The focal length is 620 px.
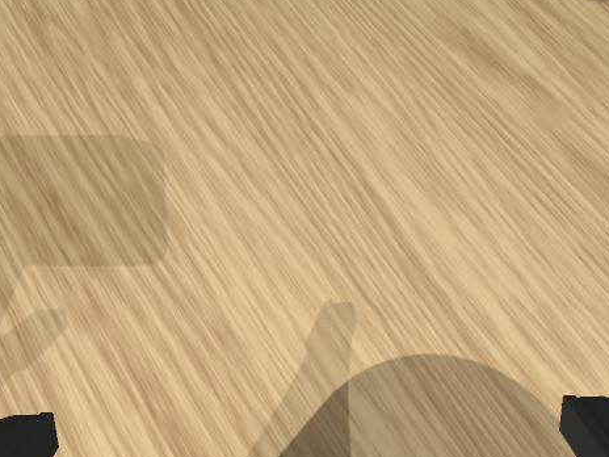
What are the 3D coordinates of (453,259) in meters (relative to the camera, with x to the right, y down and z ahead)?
(0.057, 0.012, 0.235)

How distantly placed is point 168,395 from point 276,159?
0.332 feet

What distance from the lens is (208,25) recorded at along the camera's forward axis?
0.279m

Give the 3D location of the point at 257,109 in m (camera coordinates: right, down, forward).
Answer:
(-0.020, -0.051, 0.263)

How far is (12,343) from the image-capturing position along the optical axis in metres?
0.236

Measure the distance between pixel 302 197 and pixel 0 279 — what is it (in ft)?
0.405

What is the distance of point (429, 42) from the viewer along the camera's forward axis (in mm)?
268

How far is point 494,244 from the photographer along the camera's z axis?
23.6 cm

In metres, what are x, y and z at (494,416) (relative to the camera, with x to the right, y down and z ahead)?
(0.066, 0.066, 0.216)

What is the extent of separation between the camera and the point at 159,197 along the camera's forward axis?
0.252 metres

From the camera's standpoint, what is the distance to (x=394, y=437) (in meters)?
0.215

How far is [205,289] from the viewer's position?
23.8cm

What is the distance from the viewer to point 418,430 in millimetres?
216

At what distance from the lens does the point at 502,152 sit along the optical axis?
9.79 inches
